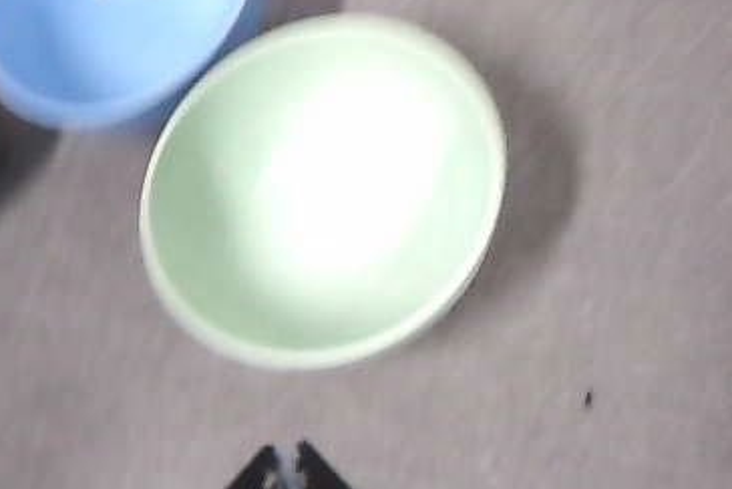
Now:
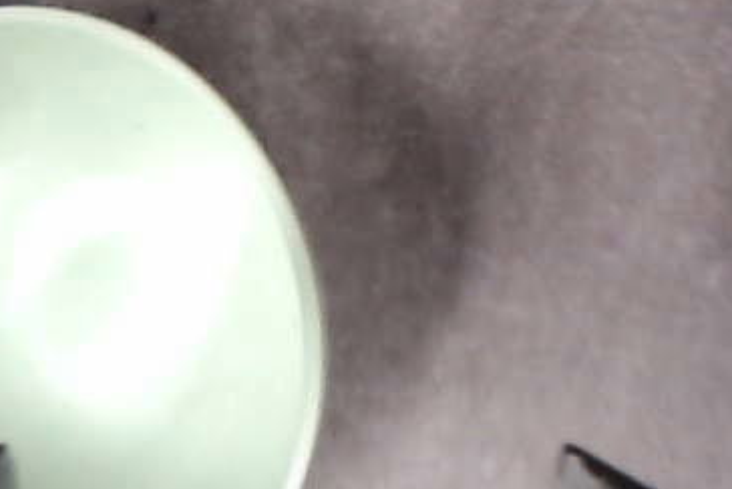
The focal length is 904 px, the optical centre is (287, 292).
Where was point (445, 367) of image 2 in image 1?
[559, 252]
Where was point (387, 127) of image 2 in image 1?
[530, 122]
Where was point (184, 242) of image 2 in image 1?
[400, 180]
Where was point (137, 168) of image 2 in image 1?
[378, 135]
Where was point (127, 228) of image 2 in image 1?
[364, 174]
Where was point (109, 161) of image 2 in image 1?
[361, 132]
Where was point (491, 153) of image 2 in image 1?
[592, 135]
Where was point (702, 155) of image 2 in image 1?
[715, 136]
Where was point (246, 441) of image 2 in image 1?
[442, 264]
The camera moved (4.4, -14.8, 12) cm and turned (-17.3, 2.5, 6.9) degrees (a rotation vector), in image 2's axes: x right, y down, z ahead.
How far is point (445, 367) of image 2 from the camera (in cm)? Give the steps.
Match in image 1: (559, 252)
Lens distortion: small
With the camera's turn undone = (559, 252) rotated by (17.3, -2.5, -6.9) degrees = (509, -64)
Disparity in y = -64 − 367 = -431 px
Pixels from centre = -64 − 292 = -356 px
Depth = (focal length × move down − pixels from centre × move ahead) / disparity = (904 × (-14.8) − (-356) × 12) / (-431) = (-13379.2 − (-4272)) / (-431) = -9107.2 / (-431) = 21.1 cm
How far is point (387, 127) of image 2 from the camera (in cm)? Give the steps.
Match in image 1: (530, 122)
Lens distortion: small
With the camera's turn undone = (530, 122) rotated by (17.3, -2.5, -6.9) degrees = (472, -214)
Disparity in y = -214 − 127 = -341 px
Pixels from centre = -214 − 292 = -506 px
Depth = (focal length × move down − pixels from centre × move ahead) / disparity = (904 × (-14.8) − (-506) × 12) / (-341) = (-13379.2 − (-6072)) / (-341) = -7307.2 / (-341) = 21.4 cm
